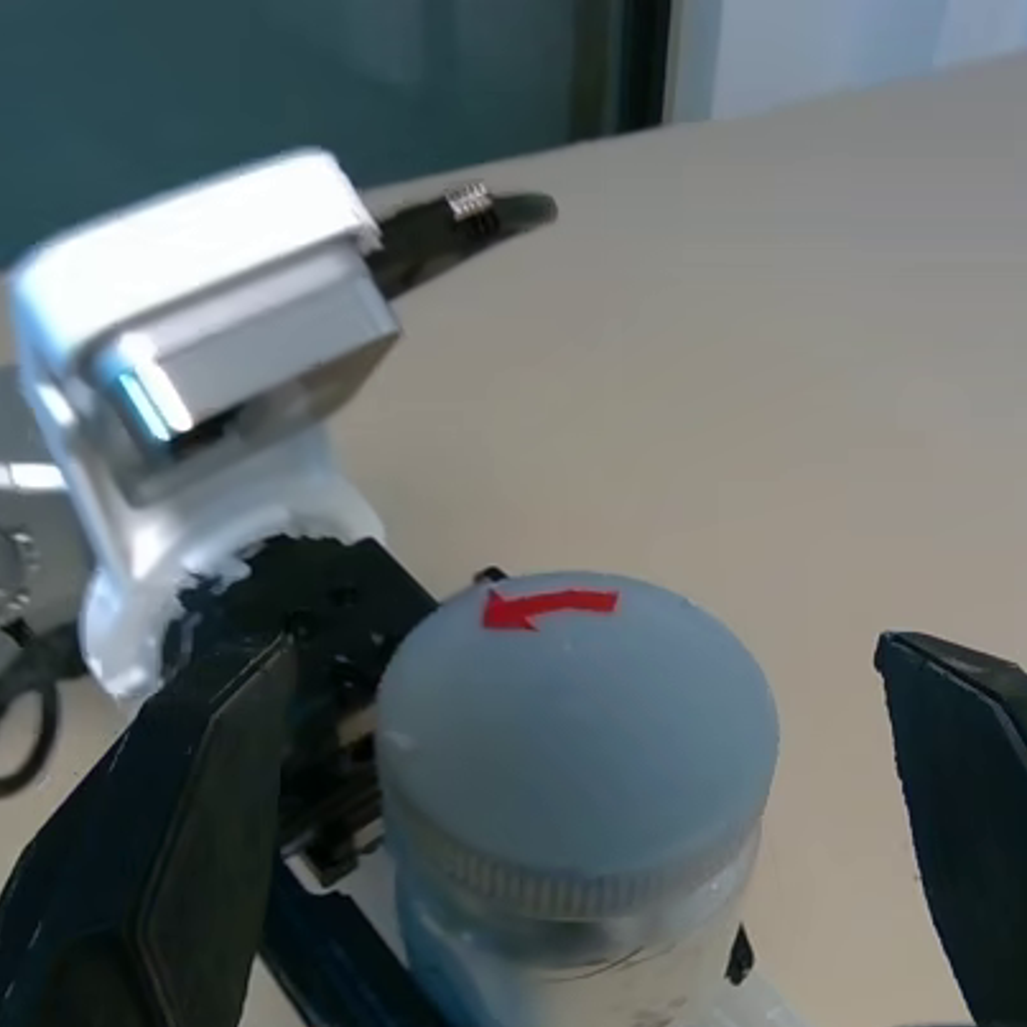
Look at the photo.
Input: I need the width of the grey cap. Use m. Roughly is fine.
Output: 0.05 m
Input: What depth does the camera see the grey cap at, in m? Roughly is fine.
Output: 0.13 m
